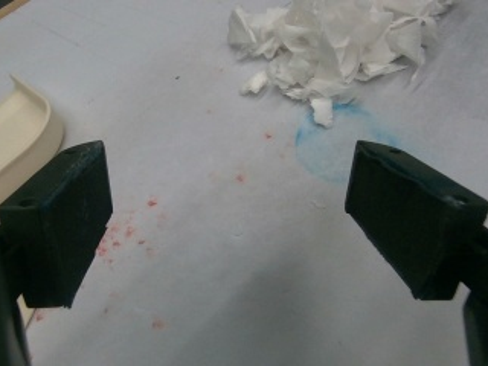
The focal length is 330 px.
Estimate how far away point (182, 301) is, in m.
0.134
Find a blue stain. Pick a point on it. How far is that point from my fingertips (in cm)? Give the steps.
Where the fingertips would meet: at (226, 168), depth ~ 10.8 cm
Blue stain: at (325, 145), depth ~ 16.1 cm
Ahead = object depth - fingertip depth = 16.1 - 10.8 = 5.3 cm
Right of the fingertips ~ 5.0 cm
Down from the fingertips ~ -1.4 cm
Total distance = sqrt(ahead**2 + right**2 + down**2) = sqrt(5.3**2 + 5.0**2 + (-1.4)**2) = 7.4 cm
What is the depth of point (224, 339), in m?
0.122
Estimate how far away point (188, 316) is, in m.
0.130
